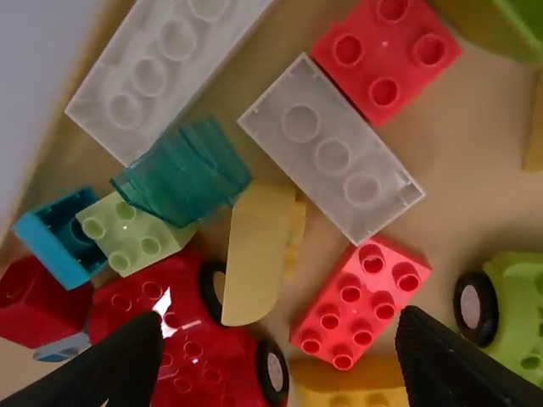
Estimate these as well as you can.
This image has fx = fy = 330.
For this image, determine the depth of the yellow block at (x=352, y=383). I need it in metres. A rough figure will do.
The camera is 0.15 metres from the yellow block at (x=352, y=383).

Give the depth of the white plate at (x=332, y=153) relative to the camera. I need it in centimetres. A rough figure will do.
About 12 centimetres from the camera.

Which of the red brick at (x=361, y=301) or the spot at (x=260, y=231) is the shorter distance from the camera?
Should be the spot at (x=260, y=231).

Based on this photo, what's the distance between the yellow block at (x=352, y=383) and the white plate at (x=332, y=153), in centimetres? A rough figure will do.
Around 11 centimetres.

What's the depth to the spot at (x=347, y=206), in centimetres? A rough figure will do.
Roughly 12 centimetres.

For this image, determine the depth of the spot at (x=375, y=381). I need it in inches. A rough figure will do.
Around 6 inches.

